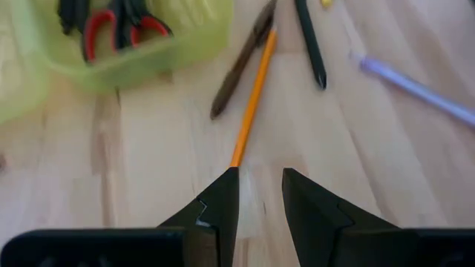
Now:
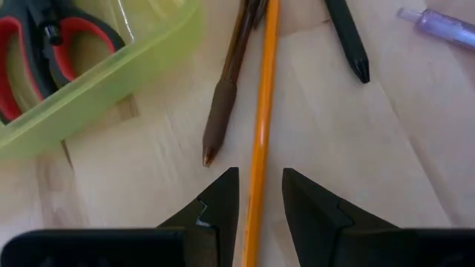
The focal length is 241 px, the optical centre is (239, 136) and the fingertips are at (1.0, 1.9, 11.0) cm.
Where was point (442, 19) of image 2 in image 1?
[377, 63]
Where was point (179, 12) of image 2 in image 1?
[214, 24]
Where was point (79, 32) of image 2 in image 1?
[149, 26]
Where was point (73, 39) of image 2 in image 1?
[144, 29]
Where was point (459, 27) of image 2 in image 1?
[388, 69]
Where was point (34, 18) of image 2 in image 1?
[127, 11]
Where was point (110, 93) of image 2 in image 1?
[157, 63]
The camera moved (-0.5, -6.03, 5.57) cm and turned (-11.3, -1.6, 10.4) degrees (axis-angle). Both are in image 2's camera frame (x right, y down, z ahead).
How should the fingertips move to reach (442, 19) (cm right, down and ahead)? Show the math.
Same point in image 1: (377, 63)
Lens distortion: small
Without the rotation = (377, 63) rotated by (11.3, 1.6, -10.4) degrees = (378, -23)
Disparity in x = 378 − 442 = -64 px
Pixels from centre = 378 − 239 = 139 px
Depth = (focal length × move right − pixels from centre × move ahead) / disparity = (241 × (-0.5) − 139 × 5.57) / (-64) = (-120.5 − 774.23) / (-64) = -894.73 / (-64) = 14.0 cm
Right of the camera ≈ 12.0 cm
Down from the camera ≈ -6.9 cm
Offset = (right, down, depth) − fingertips = (12.0, -6.9, 14.0) − (1.0, 1.9, 11.0) = (11.0, -8.8, 3.0) cm
Between the fingers? no
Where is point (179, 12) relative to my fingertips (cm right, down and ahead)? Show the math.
Same point in image 1: (214, 24)
Lens distortion: small
Without the rotation = (214, 24) rotated by (11.3, 1.6, -10.4) degrees = (191, -33)
Disparity in y = -33 − 12 = -45 px
Pixels from centre = -33 − 136 = -169 px
Depth = (focal length × move down − pixels from centre × move ahead) / disparity = (241 × (-6.03) − (-169) × 5.57) / (-45) = (-1453.23 − (-941.33)) / (-45) = -511.9 / (-45) = 11.4 cm
Right of the camera = (x − centre x) × depth / focal length = (179 − 239) × 11.4 / 241 = -2.8 cm
Down from the camera = (y − centre y) × depth / focal length = (12 − 136) × 11.4 / 241 = -5.9 cm
Offset = (right, down, depth) − fingertips = (-2.8, -5.9, 11.4) − (1.0, 1.9, 11.0) = (-3.8, -7.8, 0.4) cm
Between the fingers? no
